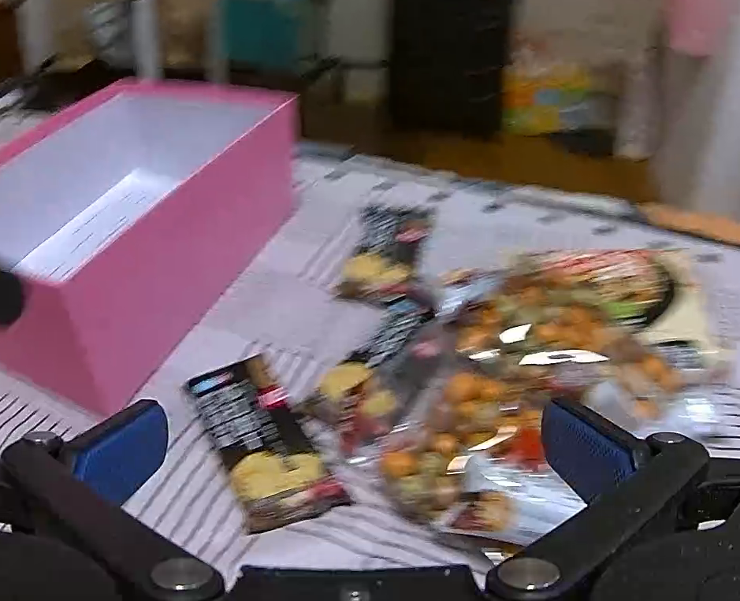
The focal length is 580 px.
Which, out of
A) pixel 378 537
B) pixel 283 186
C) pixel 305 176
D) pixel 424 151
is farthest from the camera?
pixel 424 151

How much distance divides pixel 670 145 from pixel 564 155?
32.7 centimetres

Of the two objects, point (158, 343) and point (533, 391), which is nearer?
point (533, 391)

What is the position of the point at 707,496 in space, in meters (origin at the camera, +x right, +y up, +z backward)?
(0.051, -0.030, -0.075)

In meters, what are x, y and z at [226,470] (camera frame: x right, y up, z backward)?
(-0.077, -0.092, -0.303)

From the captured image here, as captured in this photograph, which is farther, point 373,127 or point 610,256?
point 373,127

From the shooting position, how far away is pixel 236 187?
0.413m

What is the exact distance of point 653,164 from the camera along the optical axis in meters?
1.541

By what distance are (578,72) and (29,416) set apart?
171.9cm

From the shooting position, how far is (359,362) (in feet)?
1.194

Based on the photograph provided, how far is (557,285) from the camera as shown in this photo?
36.5 cm

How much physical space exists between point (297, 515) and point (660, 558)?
0.835 feet

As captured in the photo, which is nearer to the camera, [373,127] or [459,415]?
[459,415]

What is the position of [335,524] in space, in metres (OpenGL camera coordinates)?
(-0.017, -0.116, -0.290)

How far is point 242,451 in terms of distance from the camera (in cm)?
31.0

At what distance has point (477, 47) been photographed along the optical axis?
4.800ft

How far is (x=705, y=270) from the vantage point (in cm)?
47.1

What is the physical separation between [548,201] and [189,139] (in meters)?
0.358

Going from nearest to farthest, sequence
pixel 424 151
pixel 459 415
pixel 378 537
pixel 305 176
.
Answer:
pixel 378 537
pixel 459 415
pixel 305 176
pixel 424 151

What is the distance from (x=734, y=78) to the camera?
1018 millimetres

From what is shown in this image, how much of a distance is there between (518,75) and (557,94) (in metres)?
0.140

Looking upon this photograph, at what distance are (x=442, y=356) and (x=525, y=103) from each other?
147.9 centimetres

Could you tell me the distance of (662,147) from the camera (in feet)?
4.833
